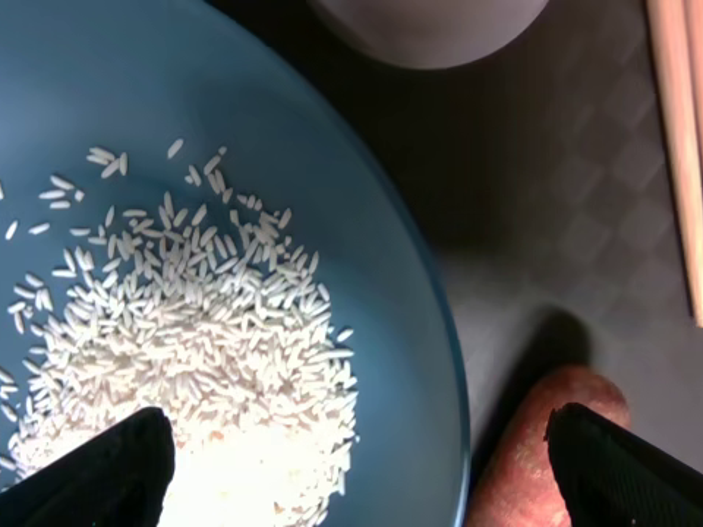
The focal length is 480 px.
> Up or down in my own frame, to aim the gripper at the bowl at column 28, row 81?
Shift up.
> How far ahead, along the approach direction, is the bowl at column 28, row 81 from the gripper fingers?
Something like 0.06 m.
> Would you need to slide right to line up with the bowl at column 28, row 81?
No
